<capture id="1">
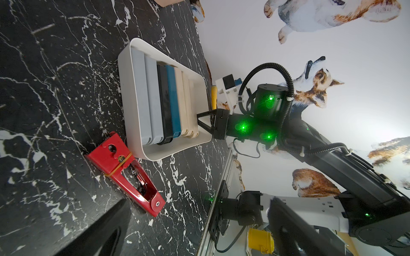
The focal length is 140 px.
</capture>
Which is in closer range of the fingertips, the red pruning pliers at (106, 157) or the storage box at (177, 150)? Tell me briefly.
Closest is the red pruning pliers.
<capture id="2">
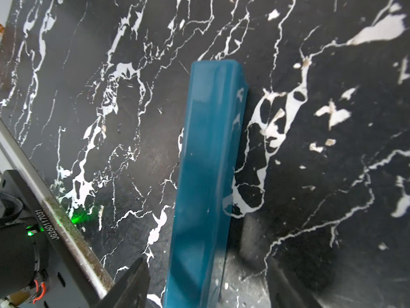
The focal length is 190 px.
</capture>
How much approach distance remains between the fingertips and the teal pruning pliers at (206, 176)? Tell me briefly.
17 millimeters forward.
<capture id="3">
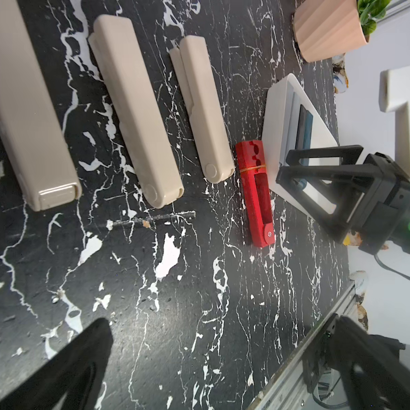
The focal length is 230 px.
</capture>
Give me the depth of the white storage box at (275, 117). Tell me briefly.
Somewhere near 352 millimeters.
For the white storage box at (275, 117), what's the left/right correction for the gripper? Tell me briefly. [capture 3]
Close to 80 millimeters right.
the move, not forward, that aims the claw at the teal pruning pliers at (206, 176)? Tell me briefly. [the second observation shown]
2 millimeters left and 38 millimeters up should do it.
